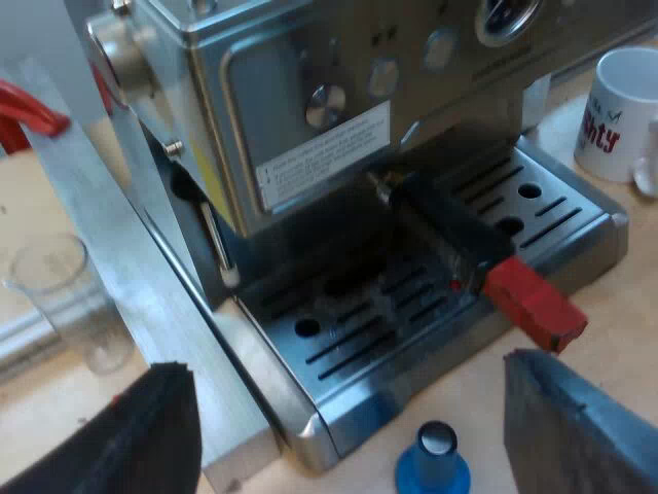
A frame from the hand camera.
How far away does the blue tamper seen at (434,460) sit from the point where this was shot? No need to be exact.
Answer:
38 centimetres
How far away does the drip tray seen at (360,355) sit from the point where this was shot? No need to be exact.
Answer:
44 centimetres
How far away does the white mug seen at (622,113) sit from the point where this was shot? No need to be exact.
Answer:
55 centimetres
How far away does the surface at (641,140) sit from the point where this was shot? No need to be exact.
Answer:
56 centimetres
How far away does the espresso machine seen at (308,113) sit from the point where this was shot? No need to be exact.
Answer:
26 centimetres
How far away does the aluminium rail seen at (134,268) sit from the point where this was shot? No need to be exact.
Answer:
51 centimetres
